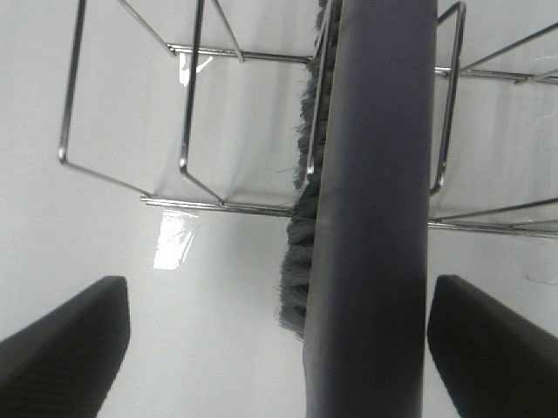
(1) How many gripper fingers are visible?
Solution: Two gripper fingers are visible.
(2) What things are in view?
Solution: A wire rack, a dark bristled brush, a pale surface and two dark gripper fingers.
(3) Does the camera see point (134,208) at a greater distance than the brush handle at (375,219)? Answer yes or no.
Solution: yes
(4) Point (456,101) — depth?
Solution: 0.24 m
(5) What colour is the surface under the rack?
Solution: It is a pale greyish white.
